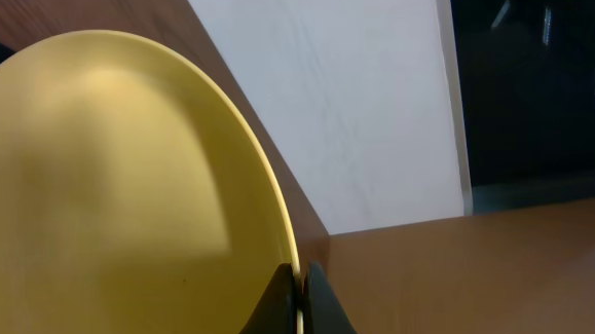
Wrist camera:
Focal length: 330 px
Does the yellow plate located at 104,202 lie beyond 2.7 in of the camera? Yes.
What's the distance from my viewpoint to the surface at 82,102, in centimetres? 12.6
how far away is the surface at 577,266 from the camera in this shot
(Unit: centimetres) 67.3
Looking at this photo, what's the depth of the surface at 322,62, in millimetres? 570
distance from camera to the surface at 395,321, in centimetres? 72.8
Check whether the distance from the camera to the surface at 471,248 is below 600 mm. No.
